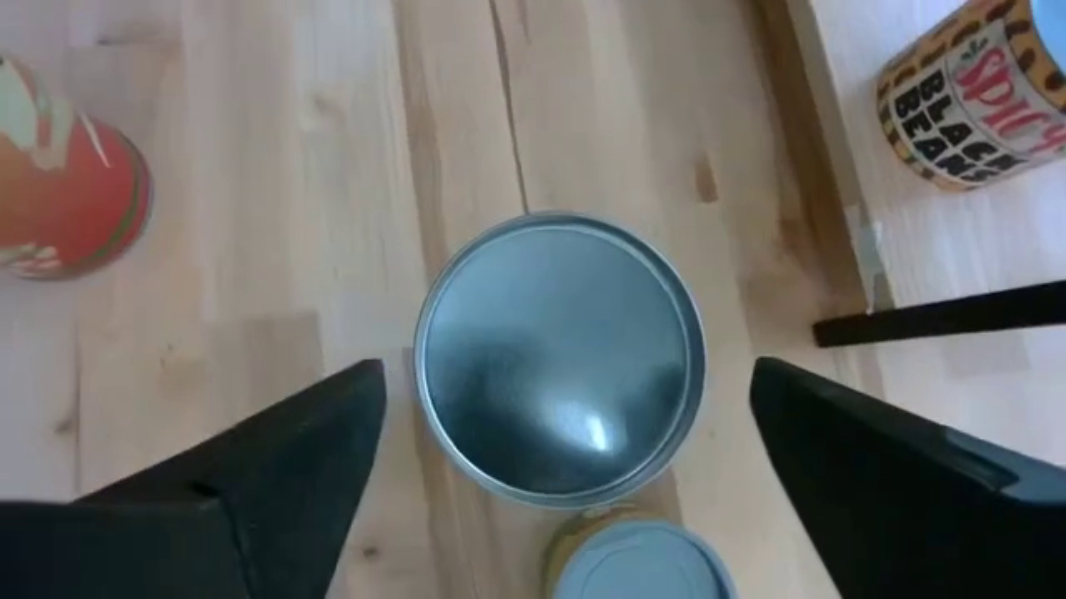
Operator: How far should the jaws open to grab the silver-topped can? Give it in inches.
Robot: ~2.8 inches
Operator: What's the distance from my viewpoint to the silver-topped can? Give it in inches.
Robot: ~5.2 inches
